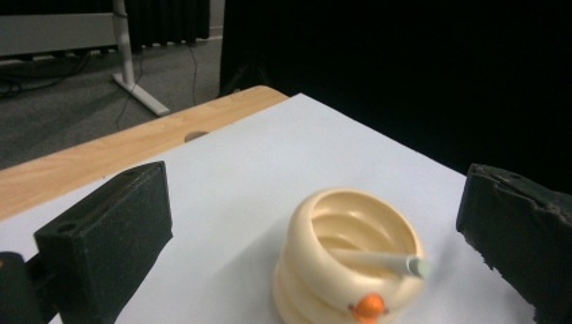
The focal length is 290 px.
Operator: Distance, the pale stick at 378,259 to the spot at 398,162 (mm)?
Robot: 317 millimeters.
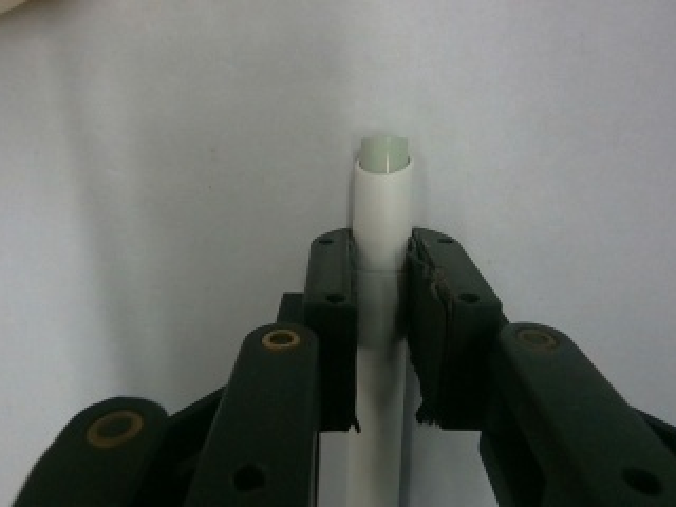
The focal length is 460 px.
Operator: Distance, the spot at 419,197 to the stick at 379,263 (mm)?
Robot: 26 millimeters.
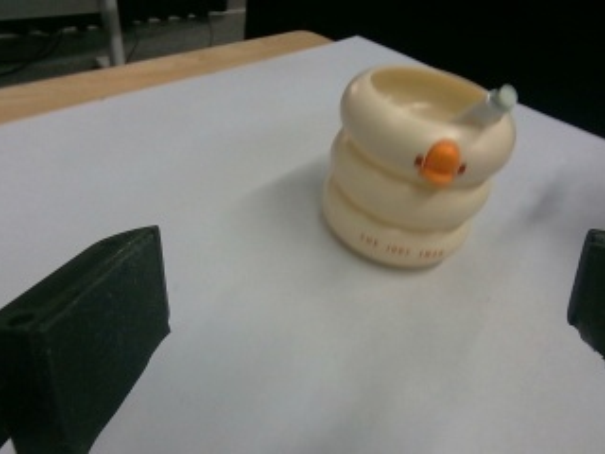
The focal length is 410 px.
Operator: Distance, the spot at 430,261 to the orange beak-like knob at 441,161 (mm)?
Robot: 81 millimeters.
